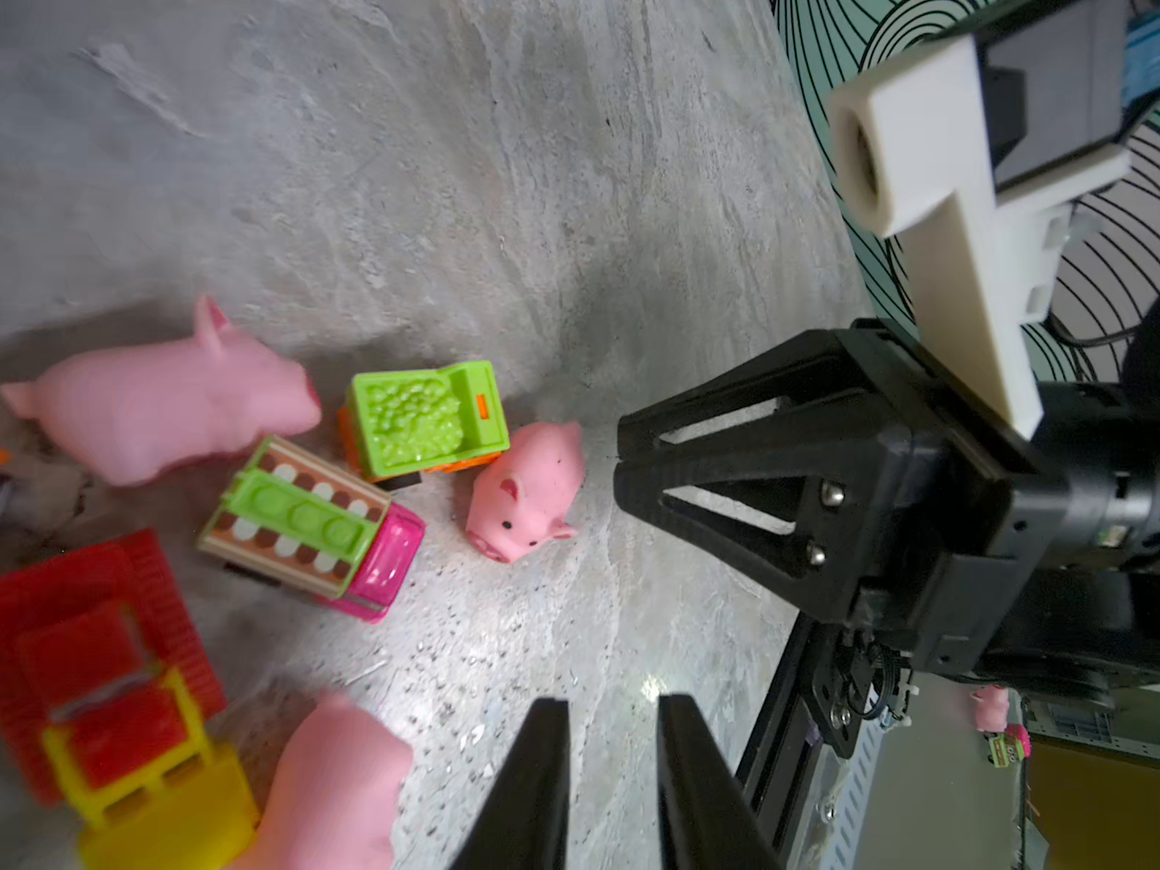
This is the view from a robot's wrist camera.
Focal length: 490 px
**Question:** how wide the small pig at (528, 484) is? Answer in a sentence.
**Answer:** To fit around the small pig at (528, 484), the fingers should spread 3.3 centimetres.

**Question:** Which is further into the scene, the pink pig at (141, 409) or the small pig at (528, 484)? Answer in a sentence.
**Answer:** Of the pink pig at (141, 409) and the small pig at (528, 484), the more remote from the camera is the small pig.

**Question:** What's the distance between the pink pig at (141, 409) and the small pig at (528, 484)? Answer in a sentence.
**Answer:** The small pig at (528, 484) lies at a distance from the pink pig at (141, 409) of about 8.9 centimetres.

